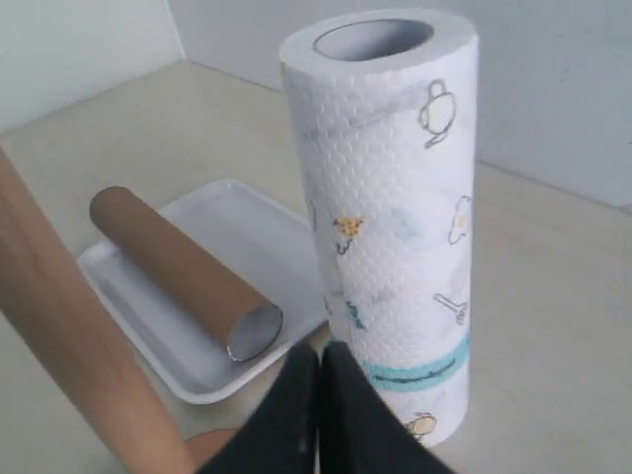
After turning this image a quarter turn clockwise, is the white paper towel roll above or below the cardboard tube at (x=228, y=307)?
A) above
B) below
B
Someone ordered these by distance from the lens, farthest first: the cardboard tube, then the white paper towel roll. Is that correct or wrong?
A) wrong
B) correct
B
Suppose I flip the picture like a mirror. Where does the cardboard tube land relative to the white paper towel roll: right or left?
A) left
B) right
B
If depth is the z coordinate along the optical axis, pointing away from the lens, is the depth of the white paper towel roll lower than that of the cardboard tube?
A) no
B) yes
B
